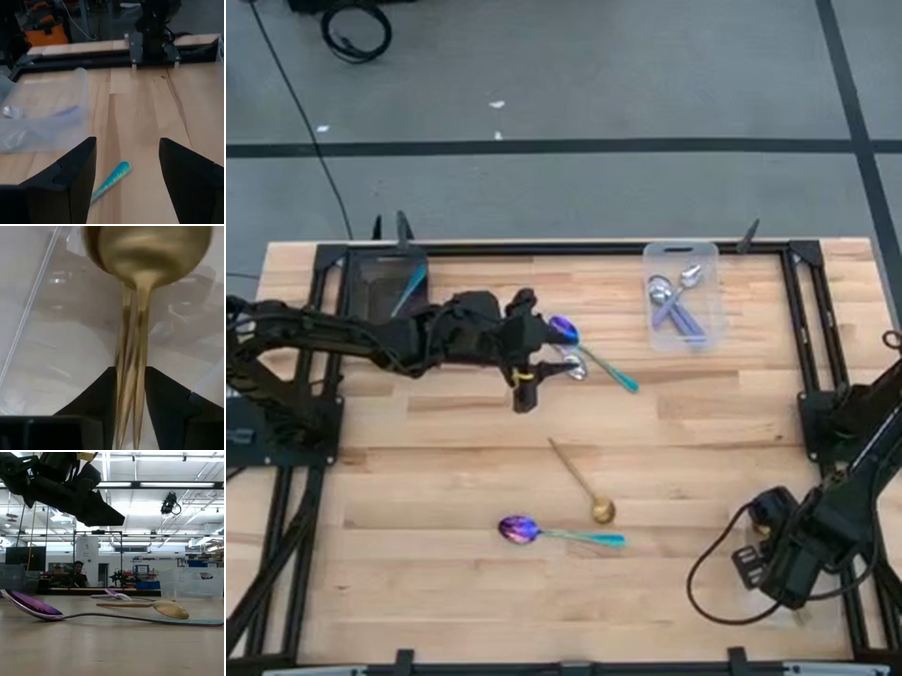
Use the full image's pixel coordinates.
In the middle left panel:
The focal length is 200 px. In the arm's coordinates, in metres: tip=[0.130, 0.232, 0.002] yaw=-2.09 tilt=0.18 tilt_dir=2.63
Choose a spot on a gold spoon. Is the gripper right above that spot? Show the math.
Gold spoon: pixel (147, 251)
Where the gripper would land: (133, 370)
Gap right in the image ≈ 0.002 m
Gap up in the image ≈ 0.061 m
Image right, in the arm's axes = (cos(yaw), sin(yaw)) = (cos(-2.09), sin(-2.09)) = (-0.496, -0.868)
Image up, in the arm's axes = (-sin(yaw), cos(yaw)) = (0.868, -0.496)
Move = gap right · image right + gap up · image up = 0.002 · (-0.496, -0.868) + 0.061 · (0.868, -0.496) = (0.052, -0.032) m
Target = tip + move = (0.130, 0.232) + (0.052, -0.032) = (0.182, 0.200) m
Distance to move = √(0.052² + (-0.032)²) = 0.061 m
Lined up (within 0.02 m)? 0.061 ≥ 0.02, so no
